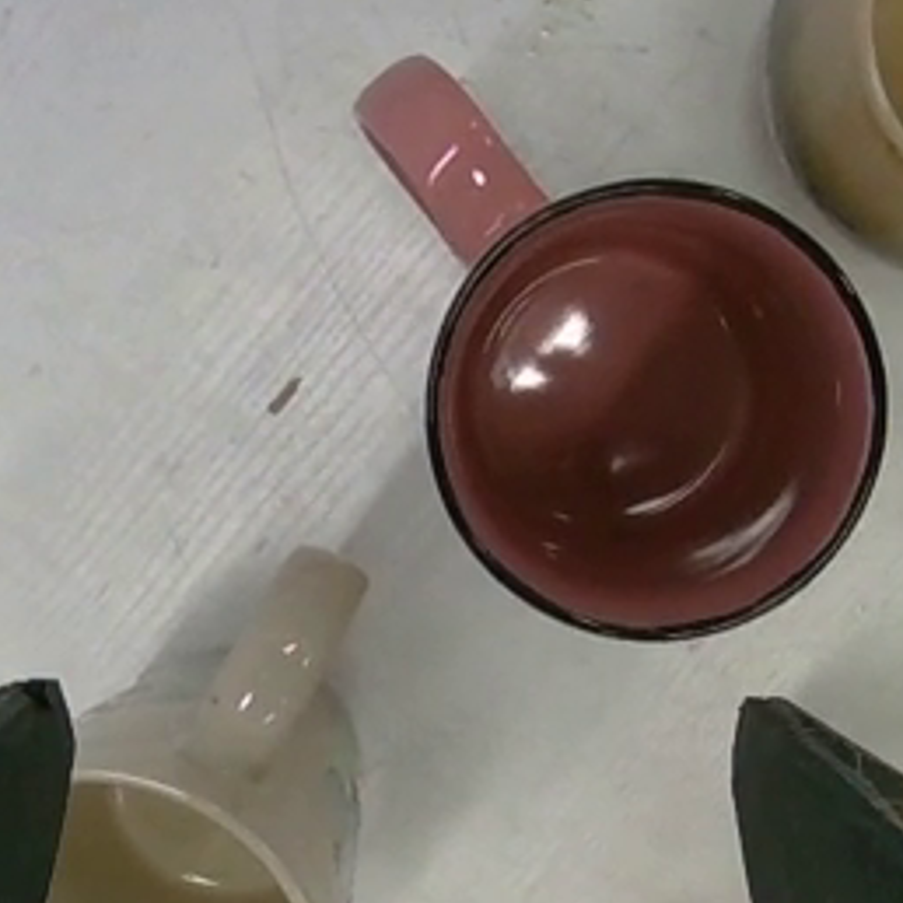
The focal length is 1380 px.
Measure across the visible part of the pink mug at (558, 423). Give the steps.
Physical size ≈ 7.9 cm
Edge pixels: (493, 574), (665, 179)
Size in the image = √((665 - 493)² + (574 - 179)²) = 431 px
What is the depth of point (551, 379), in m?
0.364
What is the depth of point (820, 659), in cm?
38.0
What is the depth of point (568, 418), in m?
0.366
